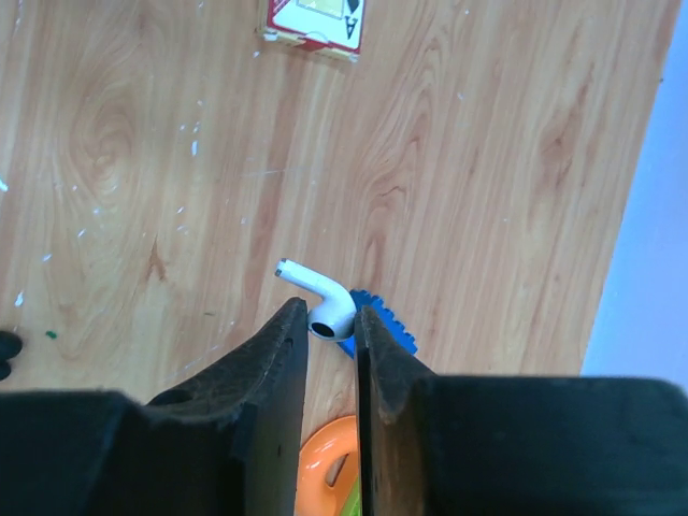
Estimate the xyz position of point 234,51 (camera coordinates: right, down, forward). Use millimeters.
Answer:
(-66, -125, 277)

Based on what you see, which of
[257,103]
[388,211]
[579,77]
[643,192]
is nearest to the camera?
[257,103]

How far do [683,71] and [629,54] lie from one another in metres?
0.099

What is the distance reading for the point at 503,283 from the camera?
1.471 feet

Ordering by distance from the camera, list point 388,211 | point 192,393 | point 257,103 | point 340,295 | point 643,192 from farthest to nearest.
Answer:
point 643,192
point 388,211
point 257,103
point 340,295
point 192,393

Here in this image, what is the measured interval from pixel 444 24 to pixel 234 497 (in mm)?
369

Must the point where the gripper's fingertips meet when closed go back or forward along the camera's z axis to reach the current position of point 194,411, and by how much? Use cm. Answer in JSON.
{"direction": "back", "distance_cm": 8.3}

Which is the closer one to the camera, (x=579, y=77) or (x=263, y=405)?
(x=263, y=405)

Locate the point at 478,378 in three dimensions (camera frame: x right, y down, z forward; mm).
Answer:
(10, 9, 34)

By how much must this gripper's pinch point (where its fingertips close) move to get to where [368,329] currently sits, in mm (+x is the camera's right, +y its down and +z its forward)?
(10, 1, -32)

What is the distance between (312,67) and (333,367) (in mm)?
220

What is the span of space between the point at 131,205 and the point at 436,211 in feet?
0.768

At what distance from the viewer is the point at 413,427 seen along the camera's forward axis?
1.65 inches

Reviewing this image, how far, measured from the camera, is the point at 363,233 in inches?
13.84

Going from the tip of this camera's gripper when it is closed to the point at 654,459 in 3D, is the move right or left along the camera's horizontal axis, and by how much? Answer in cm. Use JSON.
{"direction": "right", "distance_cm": 2.5}

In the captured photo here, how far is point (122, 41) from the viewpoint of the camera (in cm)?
24.6

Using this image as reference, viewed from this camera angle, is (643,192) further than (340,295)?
Yes

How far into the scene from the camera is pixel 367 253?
0.357 meters

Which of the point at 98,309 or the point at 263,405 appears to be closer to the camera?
the point at 263,405

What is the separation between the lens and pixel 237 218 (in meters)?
0.298

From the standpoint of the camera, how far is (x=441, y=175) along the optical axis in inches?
14.98

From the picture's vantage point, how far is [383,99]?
33.8 cm

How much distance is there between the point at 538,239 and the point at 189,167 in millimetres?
346

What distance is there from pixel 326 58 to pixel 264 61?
0.145ft

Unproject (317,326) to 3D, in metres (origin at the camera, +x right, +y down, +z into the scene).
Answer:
(-0.008, 0.020, 0.137)

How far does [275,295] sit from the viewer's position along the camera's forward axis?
32.3 centimetres

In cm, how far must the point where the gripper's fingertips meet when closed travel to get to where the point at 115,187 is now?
17.5
